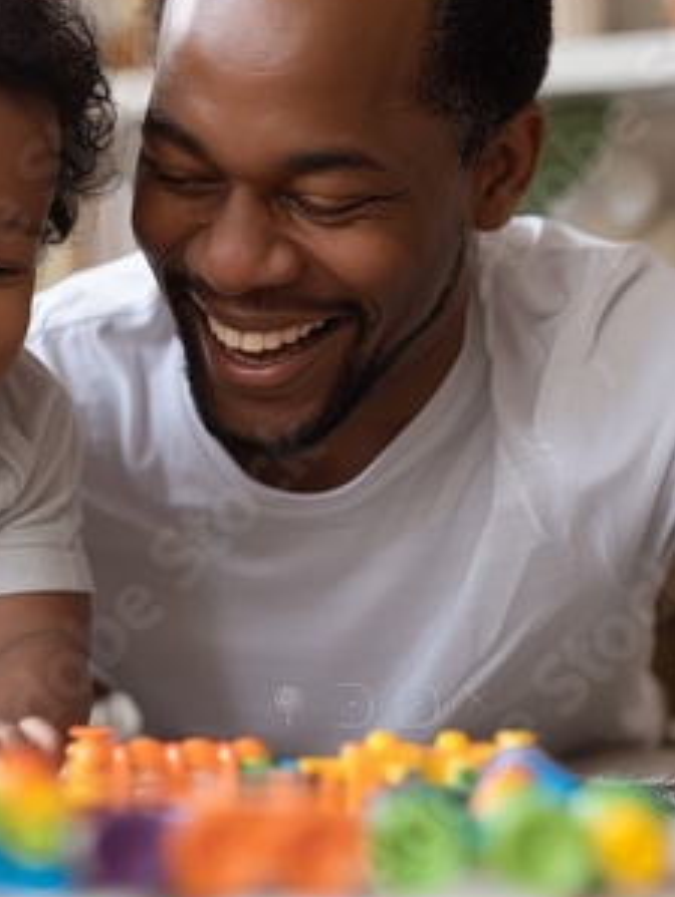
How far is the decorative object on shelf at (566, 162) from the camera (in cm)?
279.7
